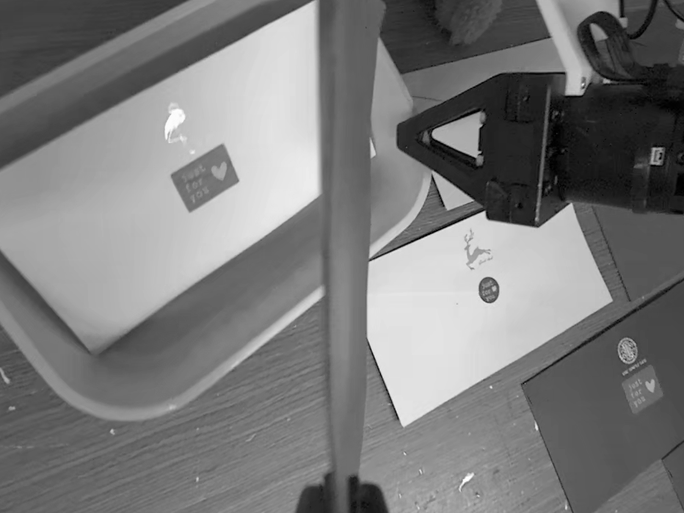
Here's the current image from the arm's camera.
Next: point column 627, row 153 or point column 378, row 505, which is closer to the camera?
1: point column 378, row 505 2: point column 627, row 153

1

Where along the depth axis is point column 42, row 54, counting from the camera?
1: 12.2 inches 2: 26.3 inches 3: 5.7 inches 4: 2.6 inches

1

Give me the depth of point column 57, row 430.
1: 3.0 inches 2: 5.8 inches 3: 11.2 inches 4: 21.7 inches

3

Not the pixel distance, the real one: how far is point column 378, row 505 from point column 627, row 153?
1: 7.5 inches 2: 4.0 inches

1

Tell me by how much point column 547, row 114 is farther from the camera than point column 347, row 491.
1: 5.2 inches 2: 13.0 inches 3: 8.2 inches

1

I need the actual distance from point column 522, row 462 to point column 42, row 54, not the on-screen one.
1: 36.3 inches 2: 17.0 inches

2

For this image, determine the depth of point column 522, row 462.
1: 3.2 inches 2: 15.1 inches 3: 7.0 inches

2

